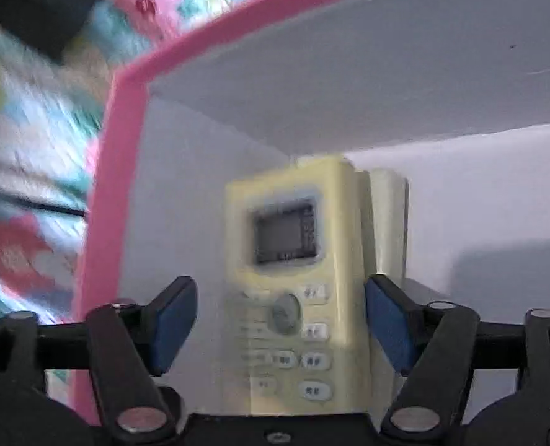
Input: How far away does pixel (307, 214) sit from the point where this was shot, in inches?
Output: 6.7 inches
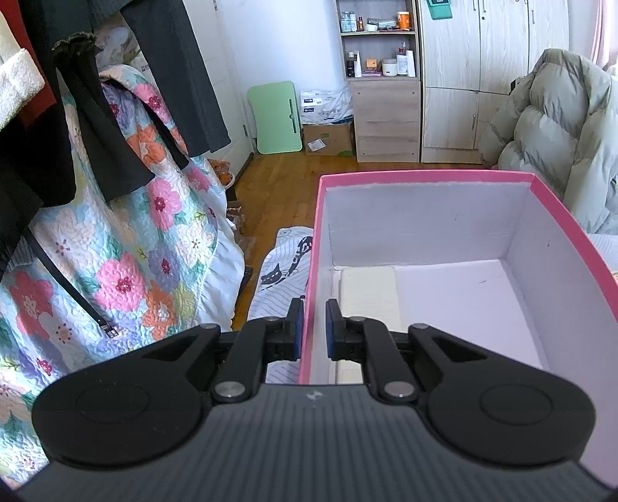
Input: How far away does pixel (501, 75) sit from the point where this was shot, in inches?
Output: 51.5 inches
